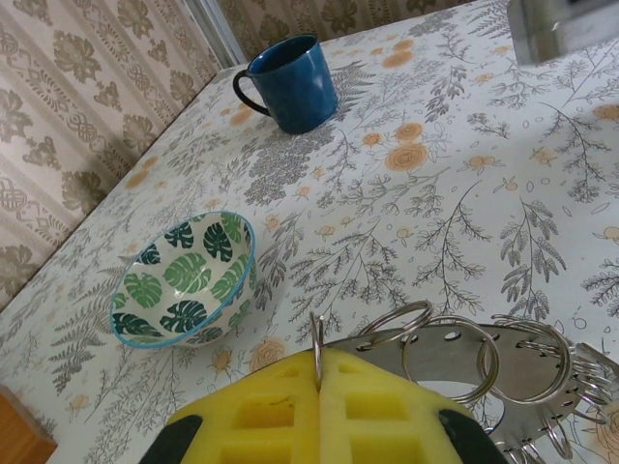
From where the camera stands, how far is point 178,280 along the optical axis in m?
0.33

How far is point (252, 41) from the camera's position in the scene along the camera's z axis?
77.1 centimetres

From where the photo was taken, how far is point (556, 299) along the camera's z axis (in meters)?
0.22

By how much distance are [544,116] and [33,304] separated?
22.38 inches

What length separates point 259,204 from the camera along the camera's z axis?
39.6 centimetres

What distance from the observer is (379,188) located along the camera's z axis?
341 millimetres

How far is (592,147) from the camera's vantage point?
0.925 feet

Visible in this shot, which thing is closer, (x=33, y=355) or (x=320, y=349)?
(x=320, y=349)

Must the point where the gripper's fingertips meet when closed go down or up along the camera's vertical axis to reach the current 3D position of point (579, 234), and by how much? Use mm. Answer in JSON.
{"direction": "up", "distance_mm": 33}

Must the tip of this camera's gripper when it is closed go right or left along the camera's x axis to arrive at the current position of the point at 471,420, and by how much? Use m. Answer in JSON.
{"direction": "right", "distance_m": 0.024}

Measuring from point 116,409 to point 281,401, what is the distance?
10.93 inches

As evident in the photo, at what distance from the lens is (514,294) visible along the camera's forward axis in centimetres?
22.9

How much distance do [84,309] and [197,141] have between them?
0.29 meters

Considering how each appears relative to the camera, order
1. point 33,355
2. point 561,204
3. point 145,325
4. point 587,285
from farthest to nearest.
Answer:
point 33,355 > point 145,325 > point 561,204 > point 587,285

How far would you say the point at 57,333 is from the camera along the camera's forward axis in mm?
378

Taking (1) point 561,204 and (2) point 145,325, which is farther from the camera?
(2) point 145,325

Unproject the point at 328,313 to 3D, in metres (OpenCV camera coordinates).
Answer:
(0.011, 0.058, 0.272)

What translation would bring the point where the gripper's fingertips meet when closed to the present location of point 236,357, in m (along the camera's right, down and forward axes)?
(-0.058, 0.057, 0.183)

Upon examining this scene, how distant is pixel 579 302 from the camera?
21.2cm

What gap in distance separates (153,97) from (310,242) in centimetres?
49.3

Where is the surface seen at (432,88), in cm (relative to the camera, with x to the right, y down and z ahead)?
(13.5, -16.2, 42.2)

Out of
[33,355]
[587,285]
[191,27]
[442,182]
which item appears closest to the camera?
[587,285]

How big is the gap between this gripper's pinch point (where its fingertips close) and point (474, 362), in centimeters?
5.1

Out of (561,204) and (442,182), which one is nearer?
(561,204)

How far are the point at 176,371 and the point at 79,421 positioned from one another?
0.09 metres

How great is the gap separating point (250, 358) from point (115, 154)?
1.543 feet

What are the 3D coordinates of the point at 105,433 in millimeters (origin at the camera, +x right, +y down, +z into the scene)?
(-152, 148, 274)
